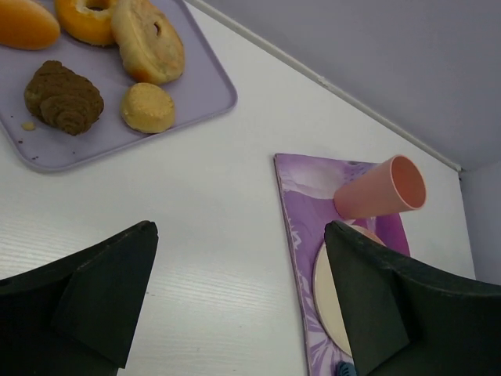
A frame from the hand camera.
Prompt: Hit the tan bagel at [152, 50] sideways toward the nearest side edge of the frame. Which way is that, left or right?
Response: left

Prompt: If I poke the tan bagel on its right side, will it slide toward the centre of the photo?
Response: no

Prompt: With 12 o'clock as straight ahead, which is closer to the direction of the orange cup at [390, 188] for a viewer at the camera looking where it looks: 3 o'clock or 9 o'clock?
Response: 3 o'clock

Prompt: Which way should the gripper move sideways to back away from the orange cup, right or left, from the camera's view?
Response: left

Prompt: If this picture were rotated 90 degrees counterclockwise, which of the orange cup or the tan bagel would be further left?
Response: the tan bagel

